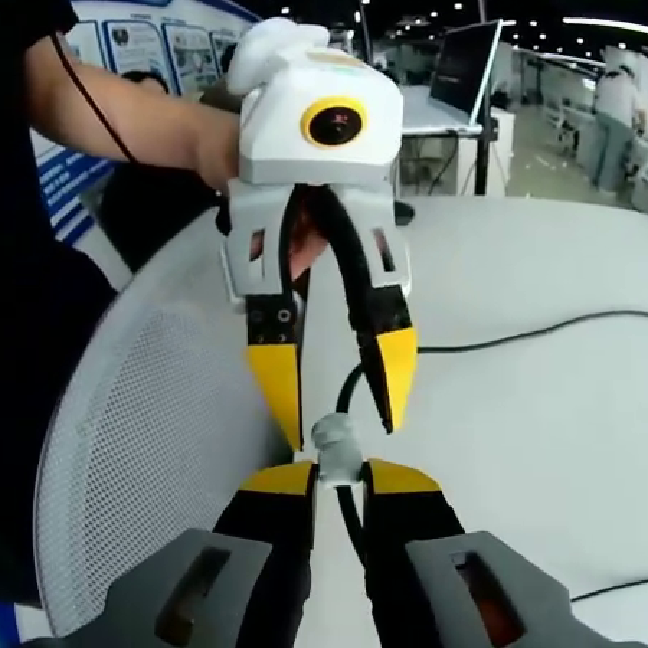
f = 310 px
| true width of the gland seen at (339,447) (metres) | 0.017 |
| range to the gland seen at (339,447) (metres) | 0.116 |
